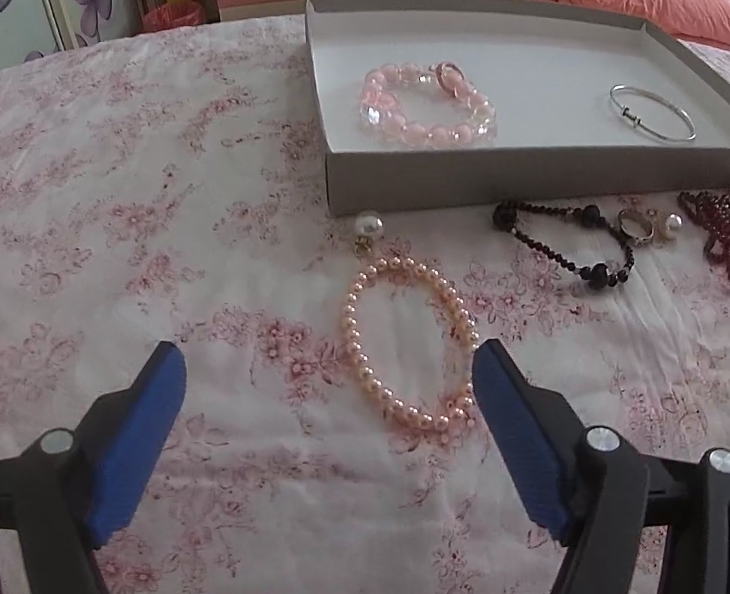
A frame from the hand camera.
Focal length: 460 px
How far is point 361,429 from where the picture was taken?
Somewhere near 14.7 cm.
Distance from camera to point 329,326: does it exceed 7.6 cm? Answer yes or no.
yes
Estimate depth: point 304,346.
Somewhere near 16.4 cm.
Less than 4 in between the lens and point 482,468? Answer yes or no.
no
